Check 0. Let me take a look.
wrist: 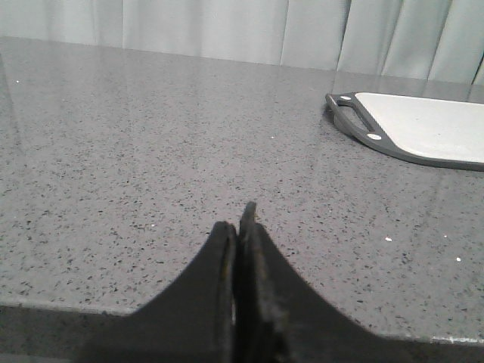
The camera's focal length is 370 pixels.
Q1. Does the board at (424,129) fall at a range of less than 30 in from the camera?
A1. yes

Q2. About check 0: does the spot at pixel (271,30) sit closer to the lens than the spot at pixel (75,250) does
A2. no

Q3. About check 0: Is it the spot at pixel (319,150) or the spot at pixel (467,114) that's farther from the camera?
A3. the spot at pixel (467,114)

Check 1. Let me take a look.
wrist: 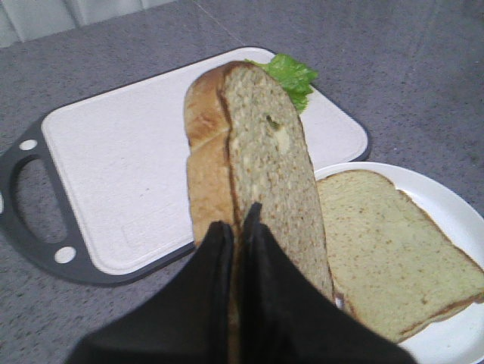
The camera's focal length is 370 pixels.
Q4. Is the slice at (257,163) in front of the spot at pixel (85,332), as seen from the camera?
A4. yes

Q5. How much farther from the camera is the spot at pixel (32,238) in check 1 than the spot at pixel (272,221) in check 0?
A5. 2 in

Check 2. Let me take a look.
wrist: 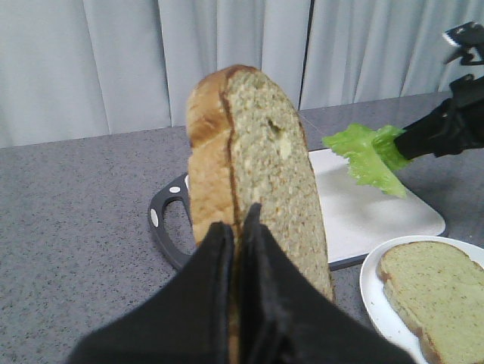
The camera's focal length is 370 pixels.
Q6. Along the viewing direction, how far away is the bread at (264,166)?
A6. 6 in

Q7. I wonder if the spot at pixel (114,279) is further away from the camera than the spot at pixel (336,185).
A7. no

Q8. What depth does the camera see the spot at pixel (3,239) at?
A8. 18 in

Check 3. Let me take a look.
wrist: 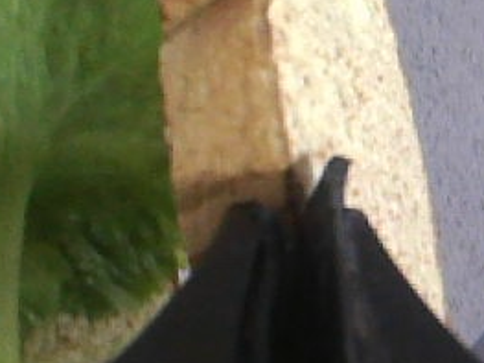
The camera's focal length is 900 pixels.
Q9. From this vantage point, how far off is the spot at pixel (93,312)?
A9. 9 in

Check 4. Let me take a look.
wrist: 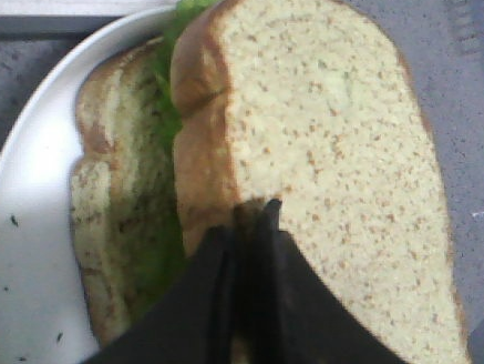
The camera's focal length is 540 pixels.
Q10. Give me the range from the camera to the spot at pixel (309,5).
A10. 6 in

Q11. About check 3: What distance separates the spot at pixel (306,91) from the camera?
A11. 5 in

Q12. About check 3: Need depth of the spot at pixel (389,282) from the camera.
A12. 4 in

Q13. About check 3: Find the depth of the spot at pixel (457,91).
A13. 16 in

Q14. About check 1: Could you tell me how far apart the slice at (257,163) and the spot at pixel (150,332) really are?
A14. 4 in

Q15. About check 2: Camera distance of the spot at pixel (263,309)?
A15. 3 in

